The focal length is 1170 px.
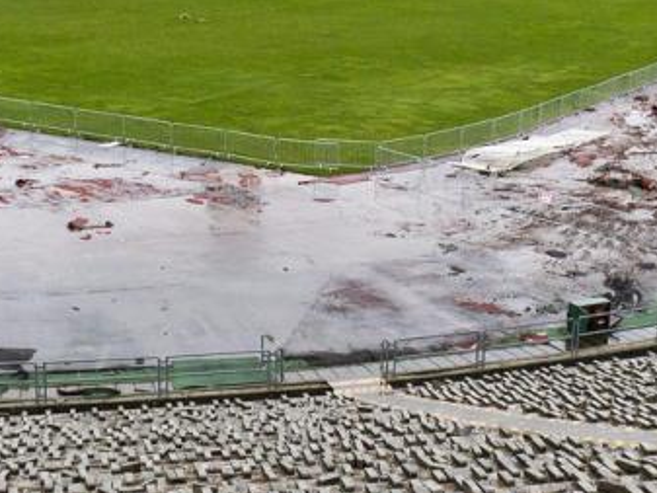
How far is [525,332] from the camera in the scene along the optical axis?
25.4 metres

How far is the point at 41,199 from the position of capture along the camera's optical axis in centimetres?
3569

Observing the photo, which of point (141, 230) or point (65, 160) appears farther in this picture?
point (65, 160)

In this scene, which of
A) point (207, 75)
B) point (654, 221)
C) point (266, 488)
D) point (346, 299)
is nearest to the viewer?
point (266, 488)

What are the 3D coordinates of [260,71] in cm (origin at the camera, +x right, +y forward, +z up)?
(-316, 5510, 810)

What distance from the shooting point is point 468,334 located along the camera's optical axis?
24.9 metres

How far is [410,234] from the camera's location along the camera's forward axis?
32822 mm

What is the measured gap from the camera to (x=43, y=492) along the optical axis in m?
15.4

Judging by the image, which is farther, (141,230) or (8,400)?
(141,230)

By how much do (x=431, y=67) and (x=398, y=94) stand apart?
7.26 m

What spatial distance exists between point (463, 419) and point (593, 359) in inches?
212

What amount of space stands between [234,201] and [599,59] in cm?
3124

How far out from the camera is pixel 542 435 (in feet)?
59.0

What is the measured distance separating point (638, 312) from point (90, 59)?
3736cm

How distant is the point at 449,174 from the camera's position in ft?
128

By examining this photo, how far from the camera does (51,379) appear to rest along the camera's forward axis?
73.9 feet

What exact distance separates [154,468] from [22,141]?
28.5m

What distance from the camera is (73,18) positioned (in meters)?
70.7

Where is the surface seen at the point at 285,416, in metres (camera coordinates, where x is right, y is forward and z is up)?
(-0.75, 20.26, -2.98)

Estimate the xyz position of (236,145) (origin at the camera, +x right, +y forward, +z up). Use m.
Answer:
(-3.18, 41.02, 3.48)

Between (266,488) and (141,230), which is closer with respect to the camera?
(266,488)

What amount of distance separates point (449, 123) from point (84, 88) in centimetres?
1588

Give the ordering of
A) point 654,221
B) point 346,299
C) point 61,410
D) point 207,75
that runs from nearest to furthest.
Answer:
point 61,410
point 346,299
point 654,221
point 207,75
